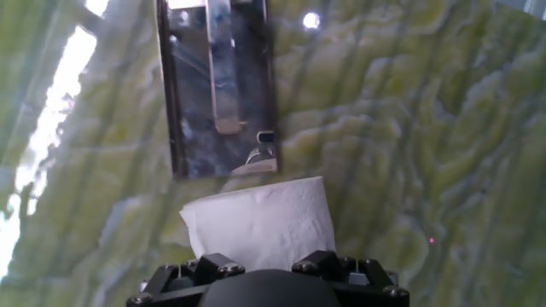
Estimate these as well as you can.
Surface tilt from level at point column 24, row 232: 0°
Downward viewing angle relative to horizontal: 85°
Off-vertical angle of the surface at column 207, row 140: 88°
